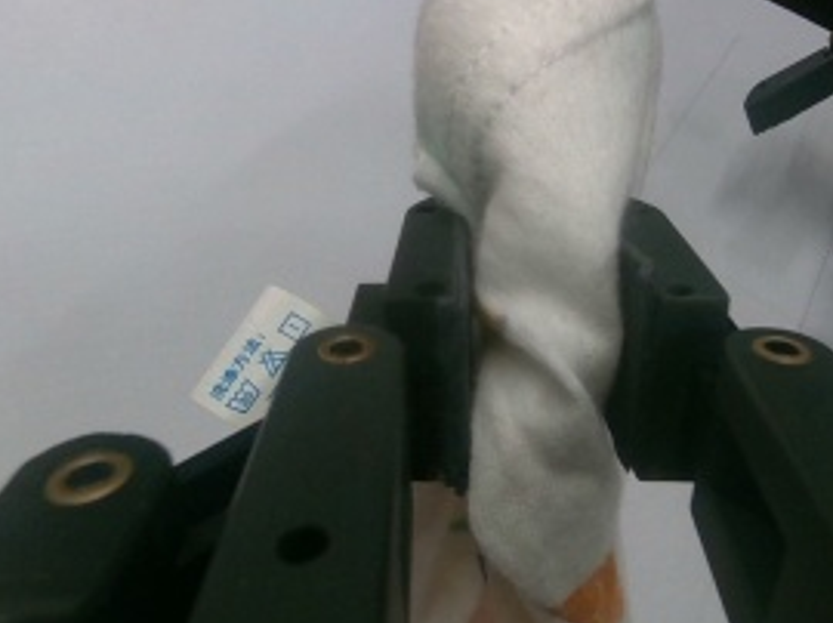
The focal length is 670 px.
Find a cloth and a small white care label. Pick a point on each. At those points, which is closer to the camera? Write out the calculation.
Cloth: pixel (538, 29), depth: about 8.9 cm
Small white care label: pixel (239, 383), depth: about 21.6 cm
Depths: 8.9 < 21.6
Closer: cloth
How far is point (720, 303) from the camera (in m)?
0.08
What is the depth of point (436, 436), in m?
0.09
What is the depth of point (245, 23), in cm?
31.6
